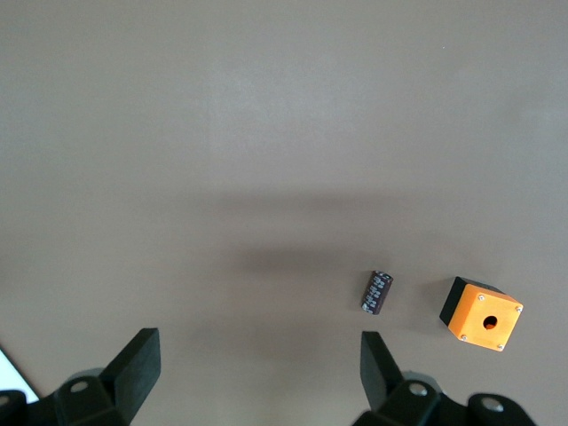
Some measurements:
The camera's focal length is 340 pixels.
Q: From the wrist camera view, how far is the orange holed cube from the fingertips?
A. 44.3 cm
B. 94.4 cm
C. 429.4 cm
D. 201.4 cm
A: A. 44.3 cm
